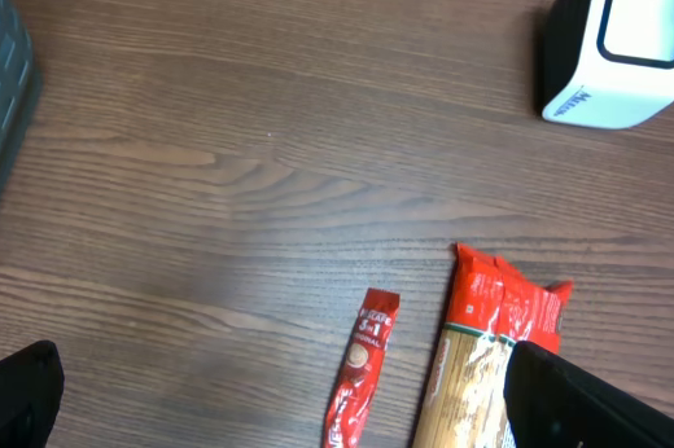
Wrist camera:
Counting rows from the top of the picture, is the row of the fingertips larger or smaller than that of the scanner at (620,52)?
larger

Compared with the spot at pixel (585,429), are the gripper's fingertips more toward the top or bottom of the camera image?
top

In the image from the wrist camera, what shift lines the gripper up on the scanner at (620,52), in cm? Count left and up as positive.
[-26.2, +4.5]

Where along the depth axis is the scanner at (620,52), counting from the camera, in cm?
32.0

